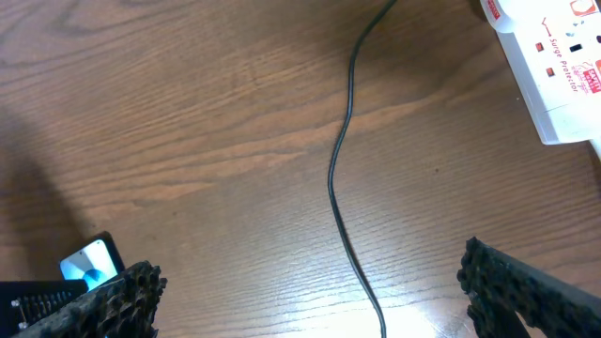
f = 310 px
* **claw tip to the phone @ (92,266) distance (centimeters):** 35.4
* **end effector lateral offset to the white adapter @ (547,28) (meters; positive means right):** 0.198
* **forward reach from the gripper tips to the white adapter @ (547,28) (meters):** 0.195
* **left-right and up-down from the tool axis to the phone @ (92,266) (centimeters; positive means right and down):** [-23.7, 17.6]
